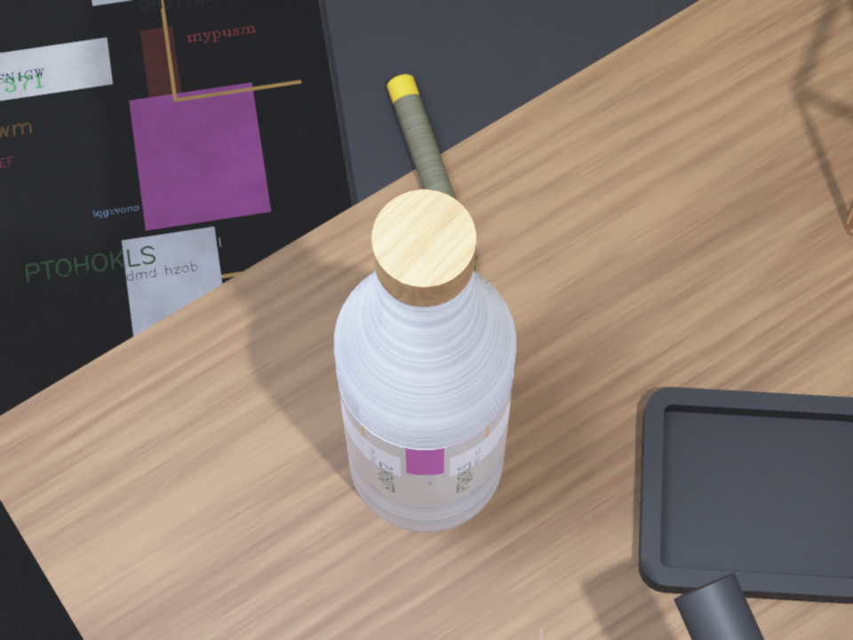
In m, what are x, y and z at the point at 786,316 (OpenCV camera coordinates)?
(0.143, -0.001, 0.856)

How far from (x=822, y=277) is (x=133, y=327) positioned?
3.523ft

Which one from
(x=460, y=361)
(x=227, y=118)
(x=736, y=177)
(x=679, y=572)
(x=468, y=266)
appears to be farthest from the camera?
(x=227, y=118)

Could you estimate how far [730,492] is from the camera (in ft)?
2.721

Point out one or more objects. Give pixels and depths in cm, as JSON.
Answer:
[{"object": "bottle", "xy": [425, 369], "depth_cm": 67.2}]

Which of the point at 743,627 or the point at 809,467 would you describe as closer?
the point at 743,627

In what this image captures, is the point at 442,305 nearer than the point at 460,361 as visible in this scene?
Yes

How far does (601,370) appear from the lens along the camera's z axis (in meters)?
0.849

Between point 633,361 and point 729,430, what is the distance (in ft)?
0.154

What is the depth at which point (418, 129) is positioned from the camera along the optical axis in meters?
0.871

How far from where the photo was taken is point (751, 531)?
0.824m

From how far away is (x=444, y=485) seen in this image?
0.765m

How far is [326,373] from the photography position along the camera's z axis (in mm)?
849

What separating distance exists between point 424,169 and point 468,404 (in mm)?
195

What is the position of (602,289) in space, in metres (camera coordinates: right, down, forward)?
(0.070, -0.012, 0.860)

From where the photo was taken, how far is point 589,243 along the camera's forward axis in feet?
2.844

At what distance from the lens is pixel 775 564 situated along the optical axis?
0.820 m
